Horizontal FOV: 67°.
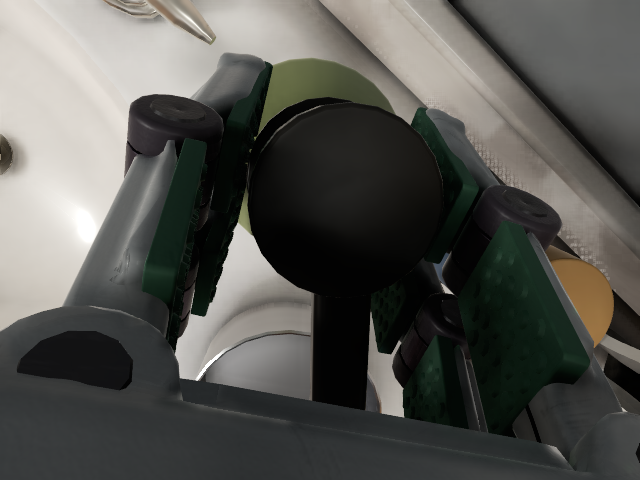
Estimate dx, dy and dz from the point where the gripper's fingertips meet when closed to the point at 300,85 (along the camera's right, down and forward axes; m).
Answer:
(-0.007, -0.037, 0.023)

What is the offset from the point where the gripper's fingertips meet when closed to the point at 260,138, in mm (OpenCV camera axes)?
(-15, -14, -7)

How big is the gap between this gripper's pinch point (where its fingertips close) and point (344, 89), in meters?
0.04

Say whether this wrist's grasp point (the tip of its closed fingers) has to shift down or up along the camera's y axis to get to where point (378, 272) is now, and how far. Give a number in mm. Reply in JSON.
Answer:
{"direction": "down", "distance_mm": 18}

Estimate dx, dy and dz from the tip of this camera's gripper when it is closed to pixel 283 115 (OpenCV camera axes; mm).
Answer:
(-10, -19, -7)

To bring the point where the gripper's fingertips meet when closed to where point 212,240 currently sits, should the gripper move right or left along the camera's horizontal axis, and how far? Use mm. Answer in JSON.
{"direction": "left", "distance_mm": 24}

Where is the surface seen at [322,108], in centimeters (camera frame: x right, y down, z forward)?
(0.0, -2.4, 8.7)

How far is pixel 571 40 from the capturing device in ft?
0.64

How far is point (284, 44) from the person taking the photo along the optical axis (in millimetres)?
338

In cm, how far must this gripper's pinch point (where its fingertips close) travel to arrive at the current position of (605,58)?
13.8

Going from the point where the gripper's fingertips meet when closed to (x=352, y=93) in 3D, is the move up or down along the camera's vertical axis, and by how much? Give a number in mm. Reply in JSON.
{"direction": "up", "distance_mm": 35}

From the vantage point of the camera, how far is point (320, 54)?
0.34 metres

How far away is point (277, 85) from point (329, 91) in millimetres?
18

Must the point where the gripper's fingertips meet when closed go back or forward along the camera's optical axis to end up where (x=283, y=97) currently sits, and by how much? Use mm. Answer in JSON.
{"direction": "forward", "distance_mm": 20}

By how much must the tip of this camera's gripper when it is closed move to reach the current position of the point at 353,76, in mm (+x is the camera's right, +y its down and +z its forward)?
(11, -44, 36)

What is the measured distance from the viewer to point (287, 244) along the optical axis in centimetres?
9.3

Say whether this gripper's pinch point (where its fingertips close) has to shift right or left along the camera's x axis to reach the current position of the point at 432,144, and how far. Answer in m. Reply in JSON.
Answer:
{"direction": "right", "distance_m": 0.026}

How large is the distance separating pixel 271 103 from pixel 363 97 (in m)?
0.03

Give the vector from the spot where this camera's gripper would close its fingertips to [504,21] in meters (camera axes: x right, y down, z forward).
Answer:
(0.083, -0.087, 0.091)

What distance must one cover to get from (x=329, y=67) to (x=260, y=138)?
5.6 cm
